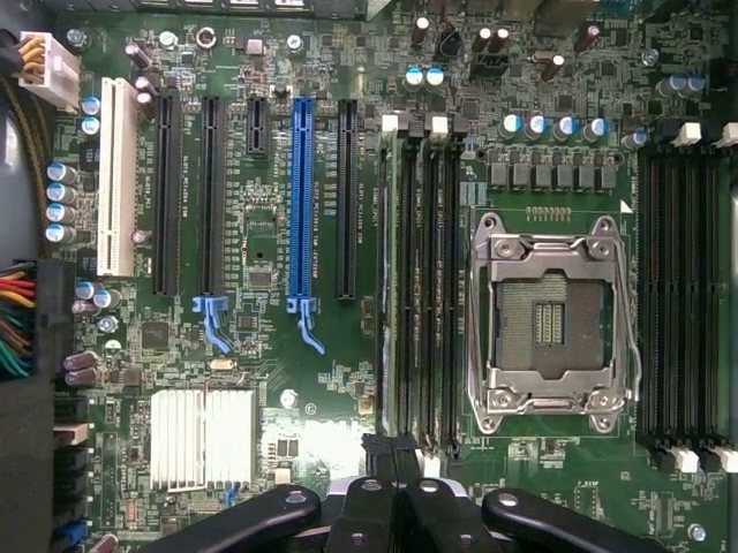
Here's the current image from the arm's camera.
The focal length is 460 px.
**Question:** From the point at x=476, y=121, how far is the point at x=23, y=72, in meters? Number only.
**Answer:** 0.191

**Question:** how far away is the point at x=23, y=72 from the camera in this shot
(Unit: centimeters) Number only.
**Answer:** 17.5

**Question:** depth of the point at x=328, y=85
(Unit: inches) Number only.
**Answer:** 8.4

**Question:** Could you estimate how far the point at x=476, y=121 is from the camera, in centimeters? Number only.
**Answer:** 21.6

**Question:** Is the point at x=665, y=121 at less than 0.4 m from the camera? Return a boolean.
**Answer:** True

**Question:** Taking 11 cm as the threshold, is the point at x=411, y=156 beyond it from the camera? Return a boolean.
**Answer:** True

